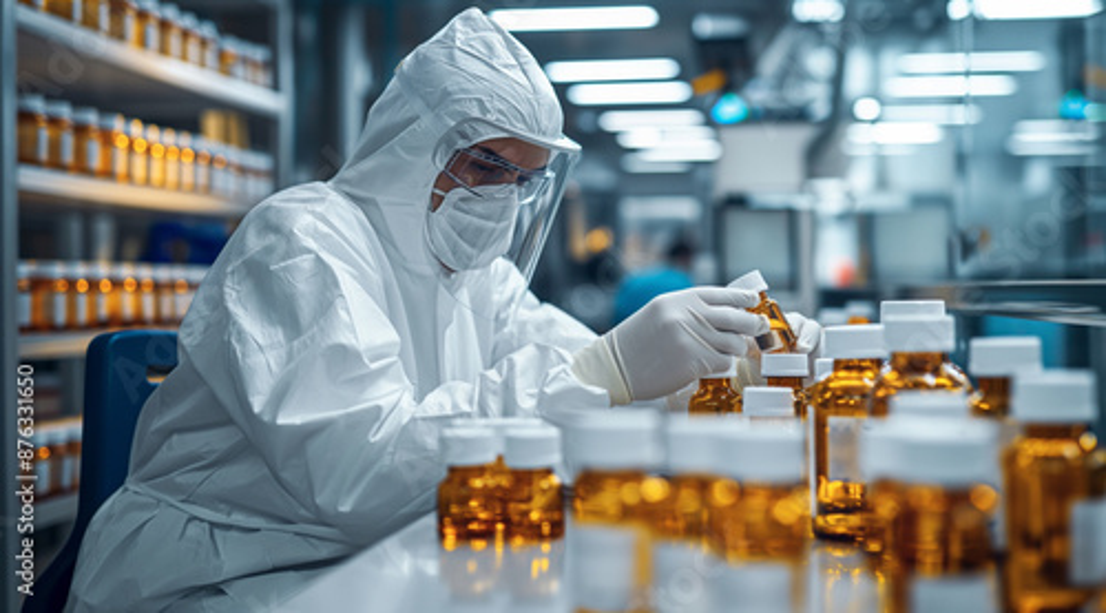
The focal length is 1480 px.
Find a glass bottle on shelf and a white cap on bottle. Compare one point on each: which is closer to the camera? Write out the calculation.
Glass bottle on shelf: at (34, 129), depth ~ 192.2 cm
White cap on bottle: at (932, 452), depth ~ 74.1 cm
Depths: 74.1 < 192.2
Closer to the camera: white cap on bottle
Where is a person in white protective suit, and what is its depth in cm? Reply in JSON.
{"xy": [379, 341], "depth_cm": 119.5}
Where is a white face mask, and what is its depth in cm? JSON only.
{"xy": [472, 226], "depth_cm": 135.1}
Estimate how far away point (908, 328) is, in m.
0.892
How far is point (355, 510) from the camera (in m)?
1.125
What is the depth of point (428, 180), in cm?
134.1
